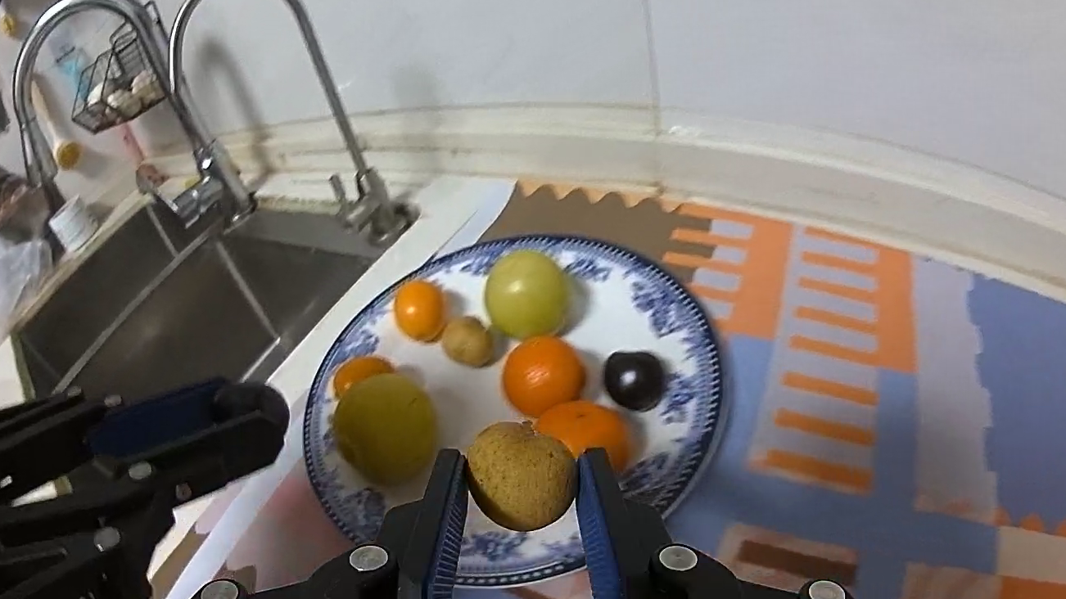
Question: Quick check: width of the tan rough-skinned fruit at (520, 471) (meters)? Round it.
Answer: About 0.03 m.

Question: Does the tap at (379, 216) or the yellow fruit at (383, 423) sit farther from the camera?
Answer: The tap.

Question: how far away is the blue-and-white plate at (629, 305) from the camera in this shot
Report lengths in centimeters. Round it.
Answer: About 27 cm.

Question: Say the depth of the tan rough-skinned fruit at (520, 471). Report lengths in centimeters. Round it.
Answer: About 11 cm.

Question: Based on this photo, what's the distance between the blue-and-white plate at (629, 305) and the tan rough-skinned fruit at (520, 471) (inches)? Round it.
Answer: About 7 in.

